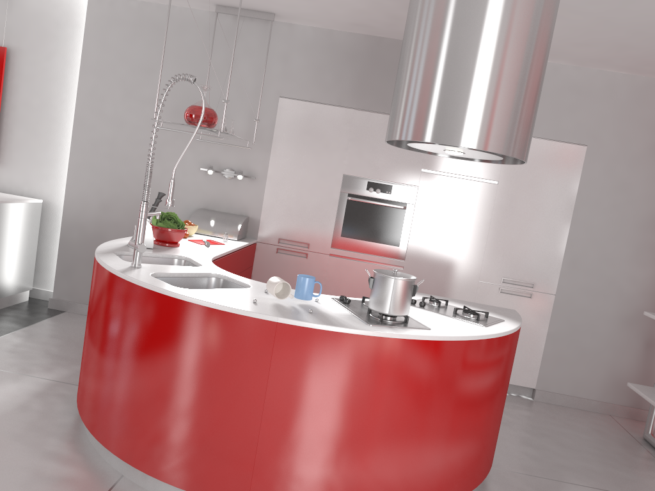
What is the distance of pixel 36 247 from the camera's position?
193 inches

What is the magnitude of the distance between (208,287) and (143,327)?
1.69 ft

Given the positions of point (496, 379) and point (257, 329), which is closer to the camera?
point (257, 329)

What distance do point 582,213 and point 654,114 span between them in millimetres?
892

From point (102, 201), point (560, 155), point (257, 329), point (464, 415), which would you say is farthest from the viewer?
point (102, 201)

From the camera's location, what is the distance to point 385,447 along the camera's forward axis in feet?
7.55

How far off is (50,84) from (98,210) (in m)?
1.19

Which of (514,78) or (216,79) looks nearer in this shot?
(514,78)

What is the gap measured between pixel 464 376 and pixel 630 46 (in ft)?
8.41

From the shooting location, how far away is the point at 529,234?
4416 mm

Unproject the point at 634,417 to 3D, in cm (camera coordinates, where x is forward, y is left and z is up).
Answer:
(446, -241, -135)

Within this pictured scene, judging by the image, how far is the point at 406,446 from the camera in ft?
7.68

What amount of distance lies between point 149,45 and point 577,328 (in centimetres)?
406

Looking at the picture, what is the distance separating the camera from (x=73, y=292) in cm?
477

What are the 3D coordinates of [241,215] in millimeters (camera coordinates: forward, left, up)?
(4589, 696, 246)

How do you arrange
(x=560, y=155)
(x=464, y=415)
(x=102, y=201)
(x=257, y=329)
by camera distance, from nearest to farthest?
(x=257, y=329), (x=464, y=415), (x=560, y=155), (x=102, y=201)

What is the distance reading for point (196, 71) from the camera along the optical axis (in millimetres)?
4513

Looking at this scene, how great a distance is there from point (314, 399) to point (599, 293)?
309cm

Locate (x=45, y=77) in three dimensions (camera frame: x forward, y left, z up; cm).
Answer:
(483, 240, 144)

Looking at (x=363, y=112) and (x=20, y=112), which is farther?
(x=20, y=112)

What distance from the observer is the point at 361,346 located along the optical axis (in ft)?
7.24

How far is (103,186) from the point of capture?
4662mm

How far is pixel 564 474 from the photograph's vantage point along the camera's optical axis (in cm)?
326
